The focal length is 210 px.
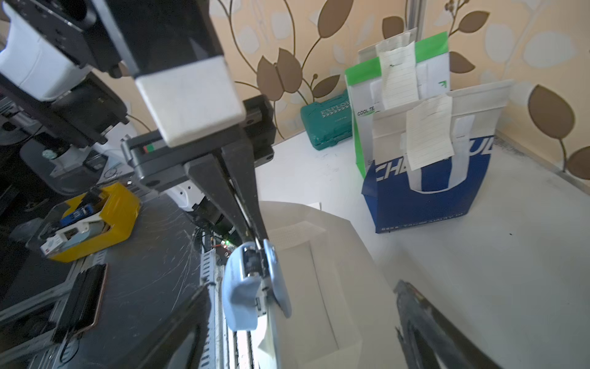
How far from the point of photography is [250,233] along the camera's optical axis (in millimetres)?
161

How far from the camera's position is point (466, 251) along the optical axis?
0.401 meters

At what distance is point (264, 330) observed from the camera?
0.129 m

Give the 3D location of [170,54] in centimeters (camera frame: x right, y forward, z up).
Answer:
(-4.5, 7.2, 4.1)

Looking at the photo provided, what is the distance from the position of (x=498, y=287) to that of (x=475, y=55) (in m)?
0.498

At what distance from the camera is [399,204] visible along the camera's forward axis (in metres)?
0.402

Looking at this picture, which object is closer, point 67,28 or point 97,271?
point 67,28

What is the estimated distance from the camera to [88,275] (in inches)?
24.02

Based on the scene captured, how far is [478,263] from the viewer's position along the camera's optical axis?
384 millimetres

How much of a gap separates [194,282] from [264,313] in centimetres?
50.1

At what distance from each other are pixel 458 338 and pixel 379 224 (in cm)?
39.5

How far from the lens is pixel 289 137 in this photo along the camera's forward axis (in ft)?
2.702

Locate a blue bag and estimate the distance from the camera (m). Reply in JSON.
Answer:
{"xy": [428, 191], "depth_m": 0.385}

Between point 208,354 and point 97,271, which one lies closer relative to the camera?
point 208,354

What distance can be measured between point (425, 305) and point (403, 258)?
0.396m

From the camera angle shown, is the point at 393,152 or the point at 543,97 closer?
the point at 393,152

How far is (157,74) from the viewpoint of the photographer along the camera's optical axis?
2.77 inches

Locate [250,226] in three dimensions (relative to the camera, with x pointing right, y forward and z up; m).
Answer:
(-0.038, 0.163, -0.034)
